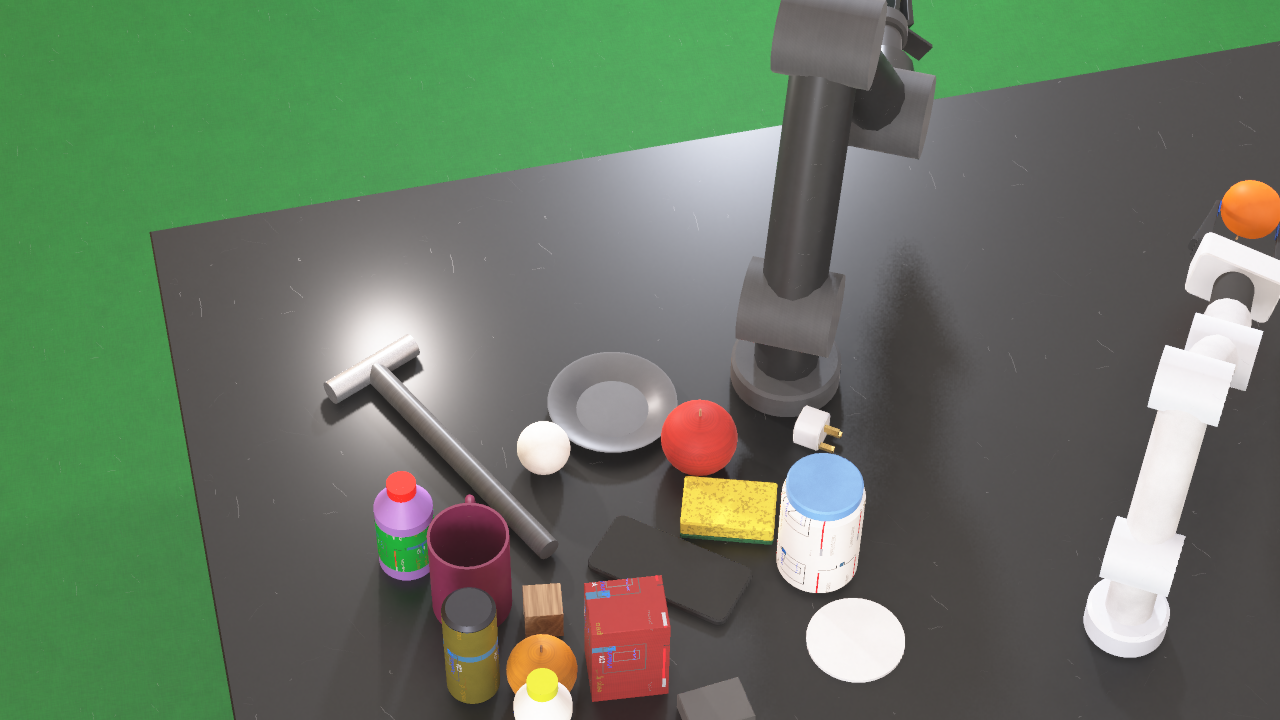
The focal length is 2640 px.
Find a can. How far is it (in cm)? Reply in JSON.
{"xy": [470, 645], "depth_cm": 253.7}
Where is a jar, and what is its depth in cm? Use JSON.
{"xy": [820, 523], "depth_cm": 261.9}
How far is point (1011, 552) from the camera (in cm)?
274.8
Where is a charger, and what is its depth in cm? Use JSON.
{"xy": [814, 429], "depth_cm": 280.8}
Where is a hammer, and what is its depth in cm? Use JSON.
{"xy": [438, 436], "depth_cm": 280.8}
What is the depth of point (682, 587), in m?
2.705
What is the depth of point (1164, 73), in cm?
321.3
